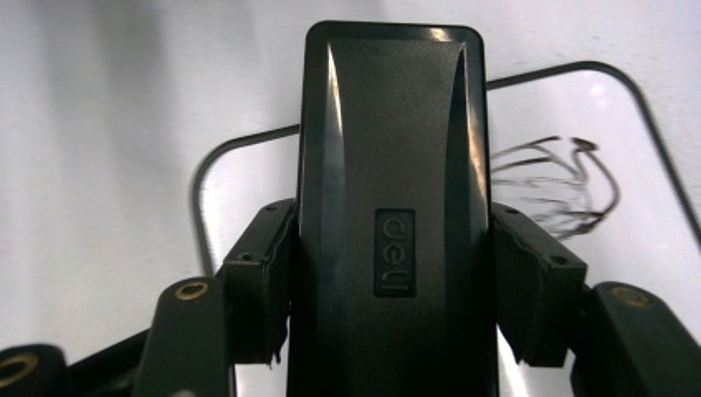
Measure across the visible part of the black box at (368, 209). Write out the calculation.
Real size ≈ 4.2 cm
Edges: (298, 209), (486, 209)
Apparent size = 486 - 298 = 188 px
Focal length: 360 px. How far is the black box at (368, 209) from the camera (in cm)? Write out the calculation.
Depth = focal length * real size / apparent size = 360 * 4.2 / 188 = 8.0 cm
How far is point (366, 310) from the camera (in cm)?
7.6
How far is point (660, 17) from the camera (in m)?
0.14
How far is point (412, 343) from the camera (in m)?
0.07
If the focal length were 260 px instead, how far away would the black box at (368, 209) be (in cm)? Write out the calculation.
Depth = focal length * real size / apparent size = 260 * 4.2 / 188 = 5.8 cm
